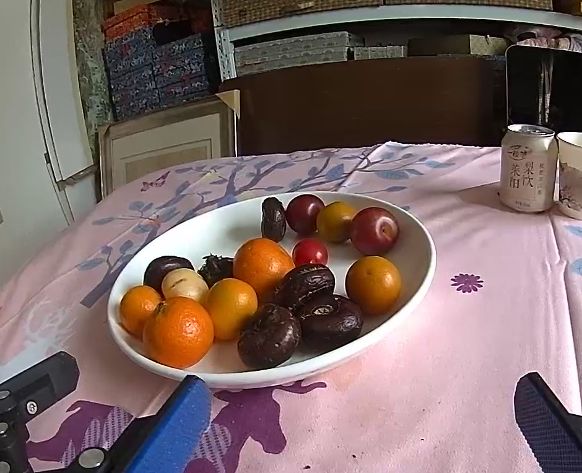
**Which is the far one, the surface at (270, 244) or the can? Not visible? Then just say "none".**
I'd go with the can.

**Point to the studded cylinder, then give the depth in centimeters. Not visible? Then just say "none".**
none

